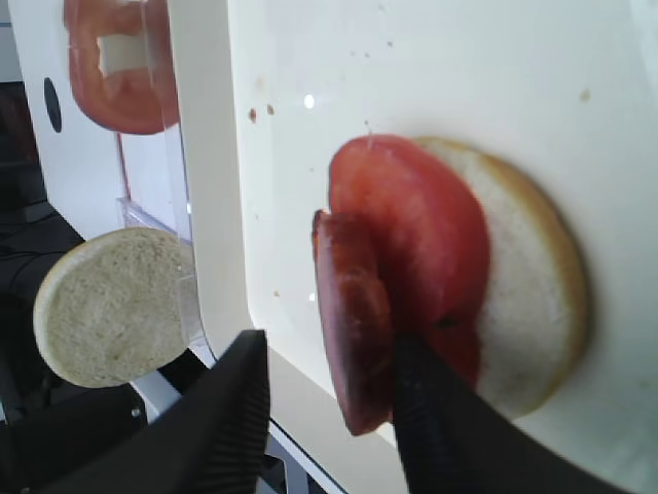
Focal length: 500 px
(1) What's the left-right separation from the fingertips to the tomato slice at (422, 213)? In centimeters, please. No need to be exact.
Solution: right by 2 centimeters
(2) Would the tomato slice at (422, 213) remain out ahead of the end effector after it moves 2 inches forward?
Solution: no
